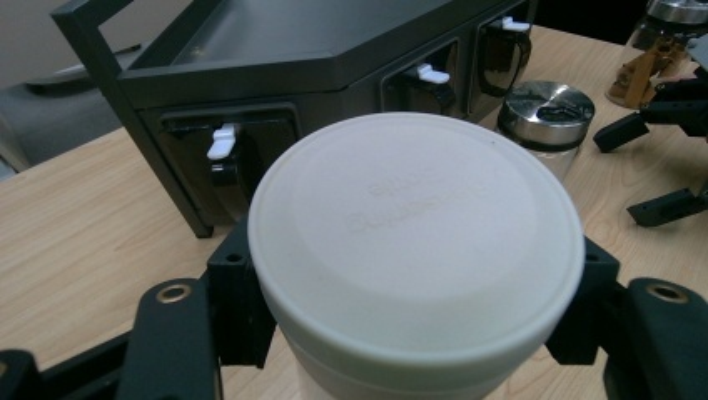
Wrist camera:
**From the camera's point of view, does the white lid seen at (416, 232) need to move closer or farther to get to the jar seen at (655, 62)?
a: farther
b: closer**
a

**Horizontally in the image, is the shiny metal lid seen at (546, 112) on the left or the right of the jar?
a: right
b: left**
b

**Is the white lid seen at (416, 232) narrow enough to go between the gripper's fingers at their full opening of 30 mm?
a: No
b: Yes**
a

